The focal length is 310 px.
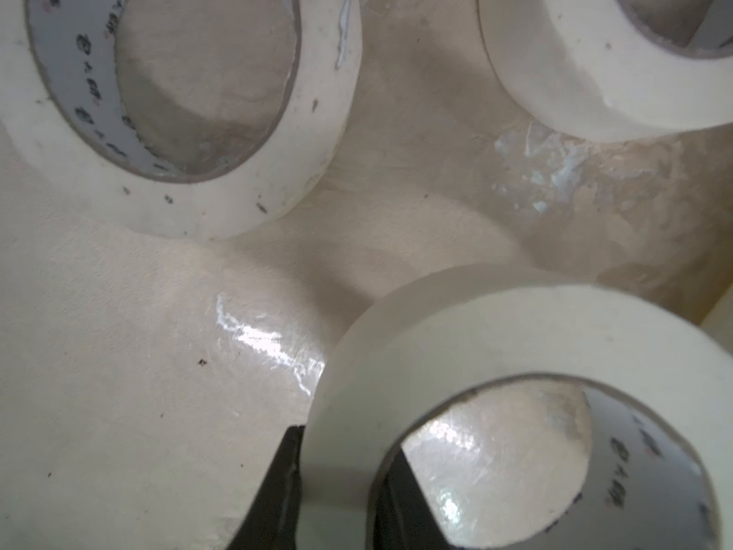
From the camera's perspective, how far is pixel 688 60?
102mm

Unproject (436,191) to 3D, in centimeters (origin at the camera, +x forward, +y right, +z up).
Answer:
(13.8, 3.1, 3.5)

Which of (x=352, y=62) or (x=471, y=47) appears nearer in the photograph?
(x=352, y=62)

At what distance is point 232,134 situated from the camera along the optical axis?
124 mm

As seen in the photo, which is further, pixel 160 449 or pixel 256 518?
pixel 160 449

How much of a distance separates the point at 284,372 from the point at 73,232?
0.111 meters

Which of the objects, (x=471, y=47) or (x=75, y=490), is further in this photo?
(x=75, y=490)

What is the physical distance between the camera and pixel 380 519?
0.073 metres

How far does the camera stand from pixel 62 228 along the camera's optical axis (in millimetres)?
127

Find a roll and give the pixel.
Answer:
(511, 381)

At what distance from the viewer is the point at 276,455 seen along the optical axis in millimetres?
81

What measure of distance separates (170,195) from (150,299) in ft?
0.216

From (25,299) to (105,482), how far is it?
98 mm

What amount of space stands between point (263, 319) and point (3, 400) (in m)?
0.136

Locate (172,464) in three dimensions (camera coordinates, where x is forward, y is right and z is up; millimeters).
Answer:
(158, -102, -93)

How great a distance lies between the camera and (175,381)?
0.147 meters

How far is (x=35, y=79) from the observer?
8.4cm

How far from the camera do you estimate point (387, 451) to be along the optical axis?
0.219ft
